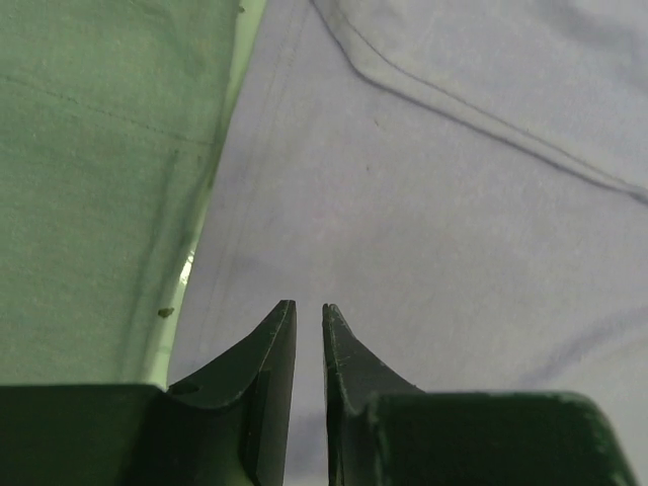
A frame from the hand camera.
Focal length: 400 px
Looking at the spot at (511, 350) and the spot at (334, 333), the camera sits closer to the spot at (334, 333).
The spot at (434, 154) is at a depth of 20.1 centimetres.
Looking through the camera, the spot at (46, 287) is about 18.4 centimetres away.
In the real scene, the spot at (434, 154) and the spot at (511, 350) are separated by 11.7 centimetres, point to point.
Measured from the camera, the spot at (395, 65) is 19.2 centimetres away.
